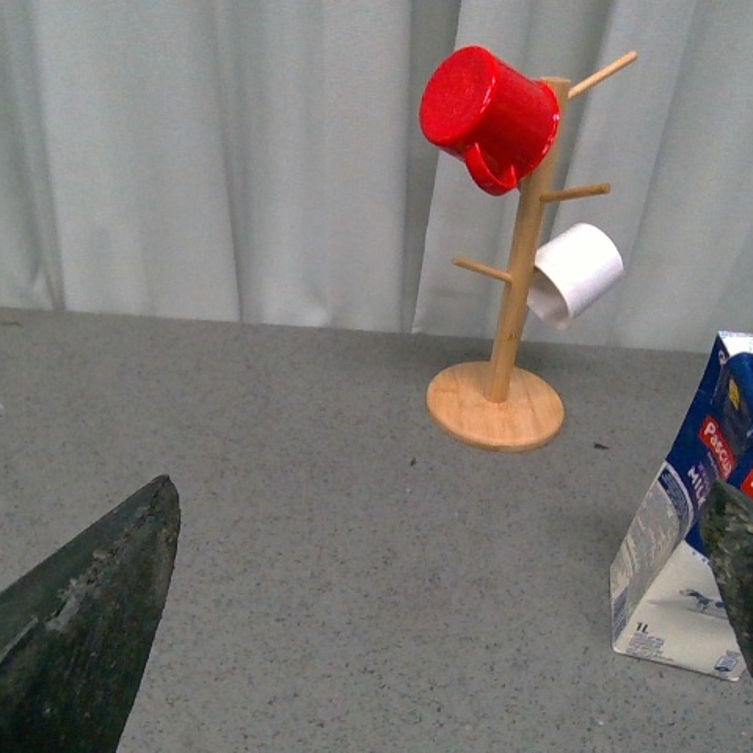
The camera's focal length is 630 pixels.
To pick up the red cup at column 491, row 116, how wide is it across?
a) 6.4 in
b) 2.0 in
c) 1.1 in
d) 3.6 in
d
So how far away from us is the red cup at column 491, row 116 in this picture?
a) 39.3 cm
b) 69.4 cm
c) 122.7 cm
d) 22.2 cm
a
